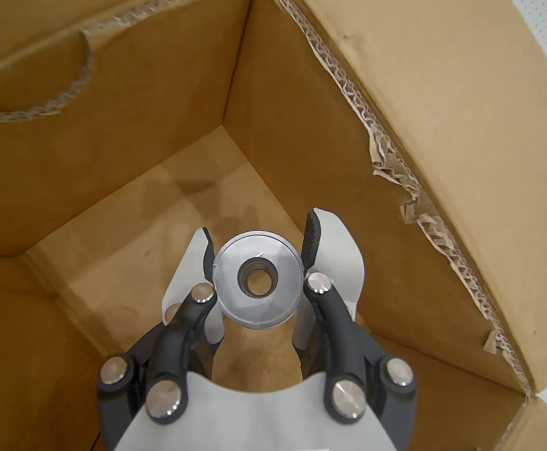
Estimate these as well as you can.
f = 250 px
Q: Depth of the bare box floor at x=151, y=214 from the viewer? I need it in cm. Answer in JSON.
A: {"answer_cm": 23.3}
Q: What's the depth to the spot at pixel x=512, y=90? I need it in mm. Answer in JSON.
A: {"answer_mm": 145}
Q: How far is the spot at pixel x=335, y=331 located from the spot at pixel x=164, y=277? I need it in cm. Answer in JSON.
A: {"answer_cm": 19.9}
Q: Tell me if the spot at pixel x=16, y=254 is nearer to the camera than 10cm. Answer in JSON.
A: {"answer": false}
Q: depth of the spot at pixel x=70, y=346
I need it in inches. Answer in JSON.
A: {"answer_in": 7.4}
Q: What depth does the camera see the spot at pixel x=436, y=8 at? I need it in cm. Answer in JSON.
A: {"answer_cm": 13.6}
